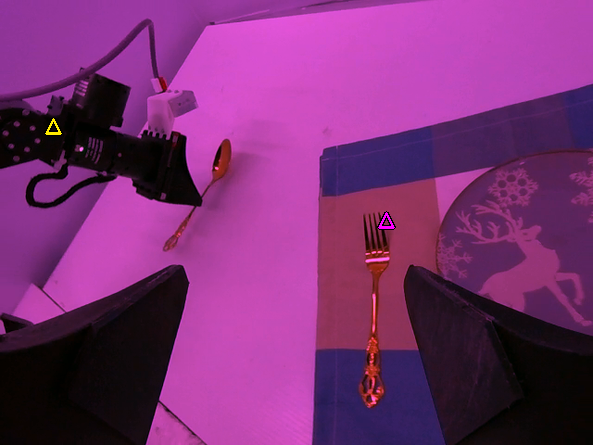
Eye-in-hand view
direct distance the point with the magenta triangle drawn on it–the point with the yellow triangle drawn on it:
39 centimeters
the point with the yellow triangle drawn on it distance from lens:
39 centimeters
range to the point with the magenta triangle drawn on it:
43 centimeters
